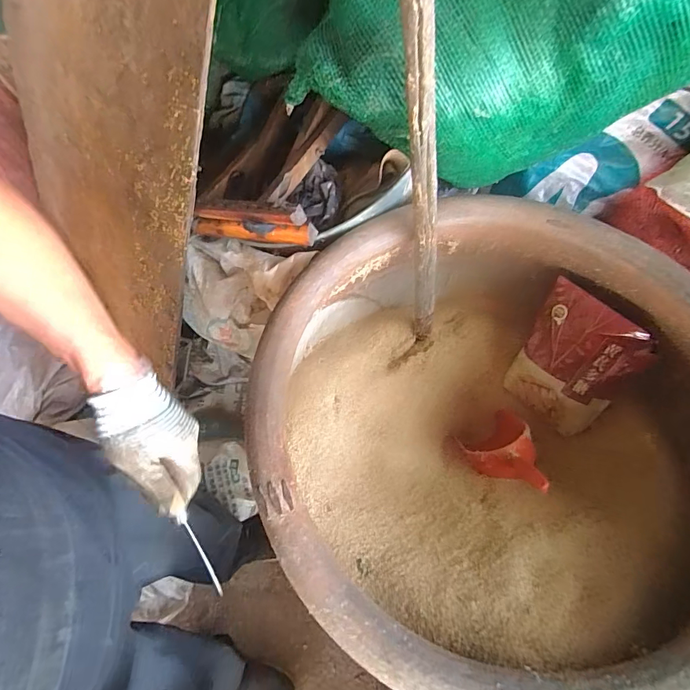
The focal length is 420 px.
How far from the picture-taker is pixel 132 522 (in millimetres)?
458

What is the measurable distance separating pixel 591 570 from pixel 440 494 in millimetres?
249

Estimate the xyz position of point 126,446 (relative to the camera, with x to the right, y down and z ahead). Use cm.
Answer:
(-19.4, 9.0, 36.9)

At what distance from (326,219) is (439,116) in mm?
250

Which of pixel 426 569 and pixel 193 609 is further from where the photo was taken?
pixel 193 609

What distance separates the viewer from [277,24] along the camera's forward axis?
2.456ft

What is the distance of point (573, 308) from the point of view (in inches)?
31.09

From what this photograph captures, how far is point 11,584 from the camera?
25.0 cm

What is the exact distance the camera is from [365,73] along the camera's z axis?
0.529 m

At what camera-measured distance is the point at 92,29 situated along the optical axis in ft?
2.504

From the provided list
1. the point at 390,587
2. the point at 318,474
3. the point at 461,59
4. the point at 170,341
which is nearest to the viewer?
the point at 461,59

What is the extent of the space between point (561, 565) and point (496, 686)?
0.731 ft

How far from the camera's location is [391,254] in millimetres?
769

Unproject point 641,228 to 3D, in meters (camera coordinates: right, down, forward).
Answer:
(0.543, -0.212, 0.761)

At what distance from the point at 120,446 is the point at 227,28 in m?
0.799

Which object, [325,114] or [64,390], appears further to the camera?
[64,390]

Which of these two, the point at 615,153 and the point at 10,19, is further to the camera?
the point at 10,19

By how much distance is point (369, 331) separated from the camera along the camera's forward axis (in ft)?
3.193

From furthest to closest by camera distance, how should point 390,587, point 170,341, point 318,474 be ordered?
point 170,341 → point 318,474 → point 390,587

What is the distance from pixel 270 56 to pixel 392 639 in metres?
0.977

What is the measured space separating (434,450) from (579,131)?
24.43 inches

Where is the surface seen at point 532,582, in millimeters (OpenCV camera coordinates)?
(264, 335, 587)

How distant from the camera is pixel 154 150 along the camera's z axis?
0.731 m
